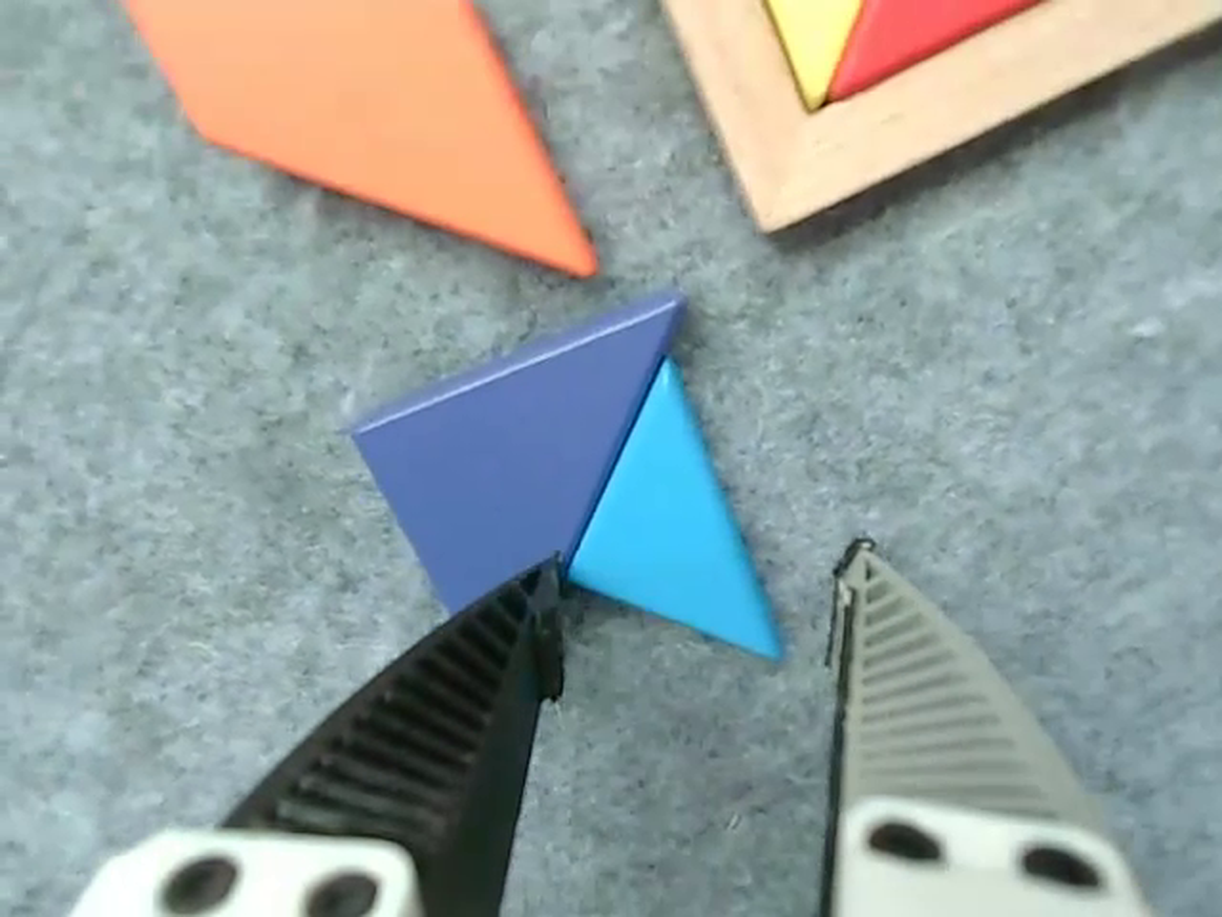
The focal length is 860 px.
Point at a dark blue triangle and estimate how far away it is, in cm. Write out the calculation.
Position in the image: (489, 467)
Opposite edges: (511, 354), (589, 518)
Apparent size = sqrt((589 - 511)^2 + (518 - 354)^2) = 182 px
Real size ≈ 2.4 cm
Distance from the camera = focal length * real size / apparent size = 860 * 2.4 / 182 = 11.3 cm
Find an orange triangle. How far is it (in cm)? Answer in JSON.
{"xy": [379, 100], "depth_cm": 9.9}
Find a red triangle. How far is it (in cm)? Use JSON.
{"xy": [898, 33], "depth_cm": 9.4}
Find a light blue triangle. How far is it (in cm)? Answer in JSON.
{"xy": [659, 549], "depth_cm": 11.8}
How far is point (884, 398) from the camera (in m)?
0.118
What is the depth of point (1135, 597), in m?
0.127
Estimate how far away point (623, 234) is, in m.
0.112
